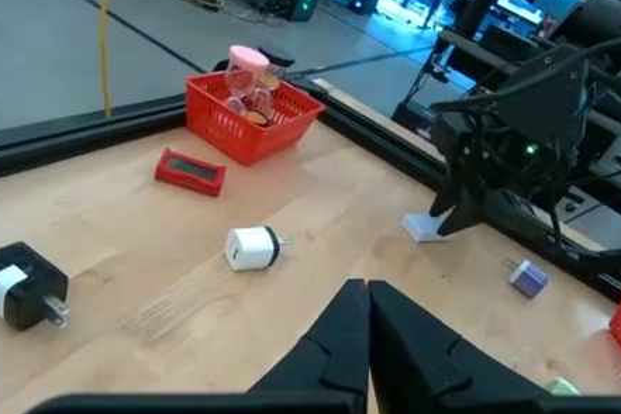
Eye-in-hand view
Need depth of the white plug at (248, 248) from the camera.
35.8 cm
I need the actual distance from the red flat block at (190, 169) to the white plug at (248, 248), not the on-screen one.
12.5 cm
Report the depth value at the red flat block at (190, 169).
43.6 cm
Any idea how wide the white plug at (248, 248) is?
4.5 cm
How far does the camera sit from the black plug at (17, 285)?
24.8 cm
